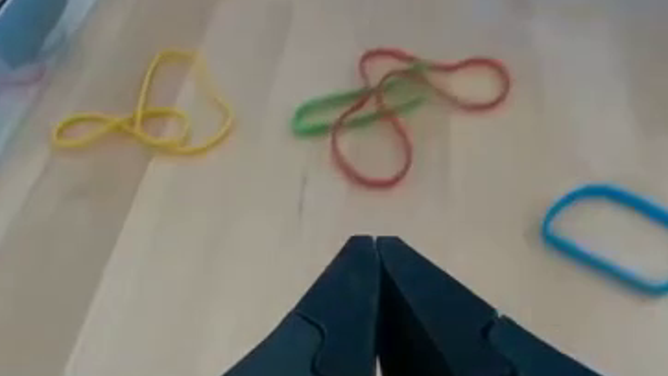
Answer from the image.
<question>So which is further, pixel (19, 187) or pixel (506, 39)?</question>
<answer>Pixel (506, 39)</answer>
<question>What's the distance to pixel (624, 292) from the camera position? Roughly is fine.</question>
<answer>10 in</answer>
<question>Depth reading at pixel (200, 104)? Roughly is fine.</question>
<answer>12 in</answer>
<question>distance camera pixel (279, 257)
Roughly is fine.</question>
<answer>10 in</answer>
